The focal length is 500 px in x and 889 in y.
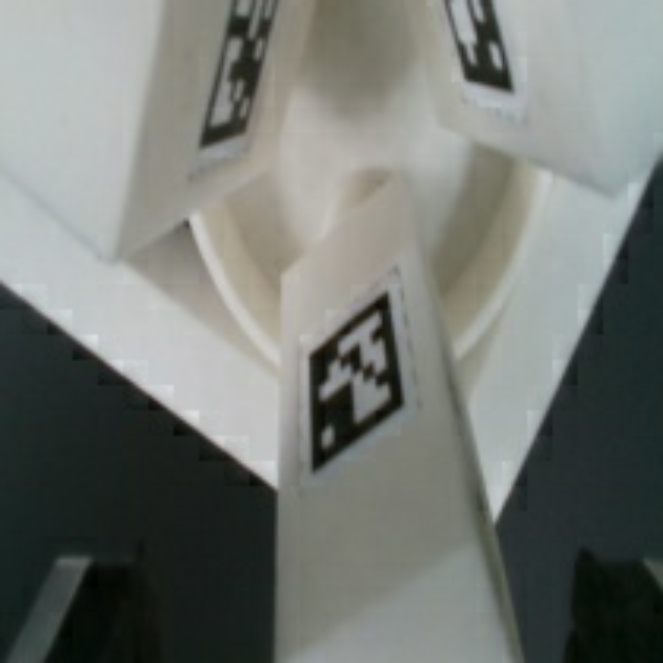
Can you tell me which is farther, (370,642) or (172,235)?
(172,235)

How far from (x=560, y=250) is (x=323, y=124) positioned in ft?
0.224

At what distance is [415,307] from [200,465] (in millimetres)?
118

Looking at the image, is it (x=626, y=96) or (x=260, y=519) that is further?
(x=260, y=519)

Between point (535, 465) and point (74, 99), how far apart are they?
16.5 cm

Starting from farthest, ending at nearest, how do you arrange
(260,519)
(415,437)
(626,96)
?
(260,519), (415,437), (626,96)

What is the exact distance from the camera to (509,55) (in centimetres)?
8.0

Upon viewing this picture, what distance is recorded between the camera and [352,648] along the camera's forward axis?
0.253ft

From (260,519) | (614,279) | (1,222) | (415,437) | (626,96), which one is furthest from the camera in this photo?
(260,519)

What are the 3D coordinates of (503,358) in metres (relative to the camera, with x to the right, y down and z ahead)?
(0.048, 0.004, 0.140)

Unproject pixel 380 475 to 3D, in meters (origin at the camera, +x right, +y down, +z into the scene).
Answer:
(0.008, 0.014, 0.085)

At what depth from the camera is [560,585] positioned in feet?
0.641

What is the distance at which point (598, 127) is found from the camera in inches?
2.55

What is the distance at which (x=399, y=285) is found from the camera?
104 millimetres

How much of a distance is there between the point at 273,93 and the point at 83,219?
5.2 cm

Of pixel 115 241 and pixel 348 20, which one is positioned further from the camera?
pixel 348 20

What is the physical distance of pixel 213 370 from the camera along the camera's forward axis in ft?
0.484

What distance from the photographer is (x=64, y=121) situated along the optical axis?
6.8 cm

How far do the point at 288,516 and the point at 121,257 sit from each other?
3.9 centimetres

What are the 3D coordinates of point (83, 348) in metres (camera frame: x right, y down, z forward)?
(-0.089, 0.004, 0.181)

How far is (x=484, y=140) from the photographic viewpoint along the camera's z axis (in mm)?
101

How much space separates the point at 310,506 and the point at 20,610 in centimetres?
18.6

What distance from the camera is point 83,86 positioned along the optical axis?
67 mm
